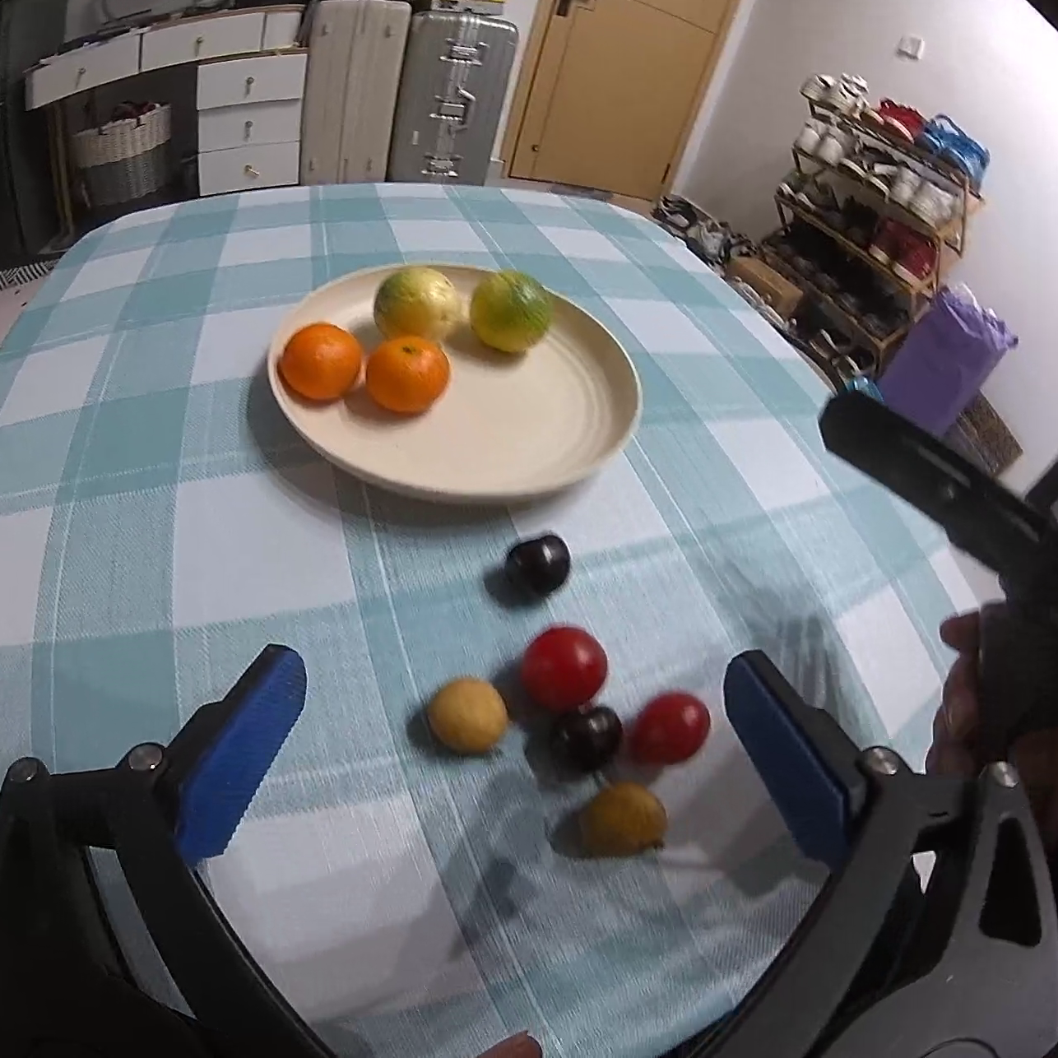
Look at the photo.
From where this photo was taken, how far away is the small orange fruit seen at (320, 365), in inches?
About 8.7 inches.
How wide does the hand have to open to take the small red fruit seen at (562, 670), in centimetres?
About 2.9 centimetres.
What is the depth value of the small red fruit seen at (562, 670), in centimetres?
About 15.9 centimetres.
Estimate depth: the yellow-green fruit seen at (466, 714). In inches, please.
About 5.8 inches.
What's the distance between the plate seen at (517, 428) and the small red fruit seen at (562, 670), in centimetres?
About 13.9 centimetres.
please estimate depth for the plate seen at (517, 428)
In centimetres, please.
About 26.1 centimetres.
